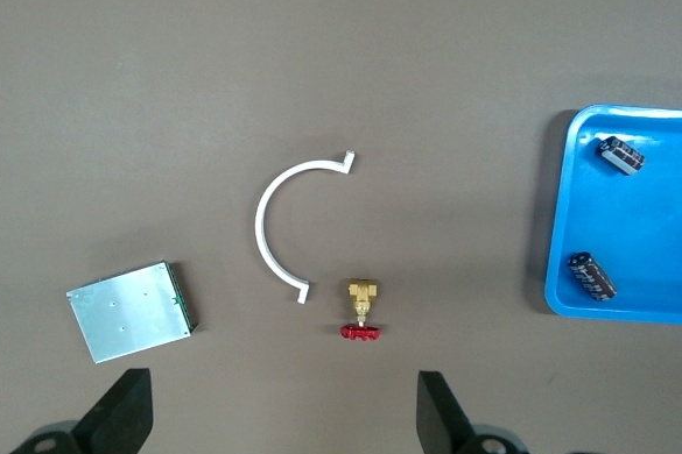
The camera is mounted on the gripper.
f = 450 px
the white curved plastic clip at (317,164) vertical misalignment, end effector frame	up 10.1 centimeters
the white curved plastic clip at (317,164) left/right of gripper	right
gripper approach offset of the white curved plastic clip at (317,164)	39.3 centimeters
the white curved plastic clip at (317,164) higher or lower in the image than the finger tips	higher
